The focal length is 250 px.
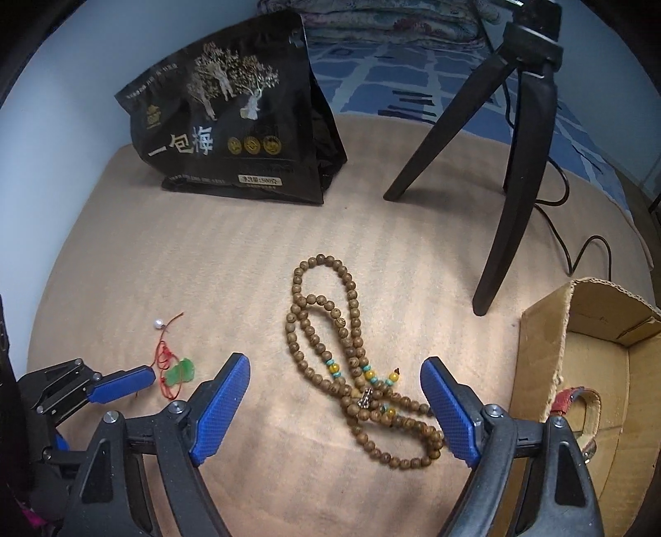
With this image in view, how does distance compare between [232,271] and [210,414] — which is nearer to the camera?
[210,414]

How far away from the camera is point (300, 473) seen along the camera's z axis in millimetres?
128

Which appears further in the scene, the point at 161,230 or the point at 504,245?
the point at 161,230

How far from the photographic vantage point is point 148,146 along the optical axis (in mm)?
201

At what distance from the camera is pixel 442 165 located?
0.711ft

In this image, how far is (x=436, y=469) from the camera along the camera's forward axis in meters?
0.117

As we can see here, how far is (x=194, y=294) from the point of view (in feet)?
0.627

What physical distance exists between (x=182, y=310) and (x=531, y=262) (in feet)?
0.976

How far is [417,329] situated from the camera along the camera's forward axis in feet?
0.522

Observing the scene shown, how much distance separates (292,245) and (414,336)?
0.375 feet

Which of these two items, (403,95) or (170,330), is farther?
(403,95)

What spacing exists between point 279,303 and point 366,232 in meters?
0.086

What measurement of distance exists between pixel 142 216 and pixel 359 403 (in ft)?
1.060

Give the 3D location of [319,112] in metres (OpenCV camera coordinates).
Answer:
(-0.009, -0.125, 0.151)

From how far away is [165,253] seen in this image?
216mm

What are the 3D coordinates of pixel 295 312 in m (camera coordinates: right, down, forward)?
(-0.025, 0.017, 0.167)

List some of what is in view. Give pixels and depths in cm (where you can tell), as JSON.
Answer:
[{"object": "black tripod", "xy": [512, 174], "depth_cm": 9.9}, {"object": "black snack bag", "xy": [231, 124], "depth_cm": 16.6}, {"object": "open cardboard box", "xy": [545, 351], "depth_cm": 9.6}, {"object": "red-strapped band", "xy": [566, 403]}, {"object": "long wooden bead necklace", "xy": [331, 331]}]

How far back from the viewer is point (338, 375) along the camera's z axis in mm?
150
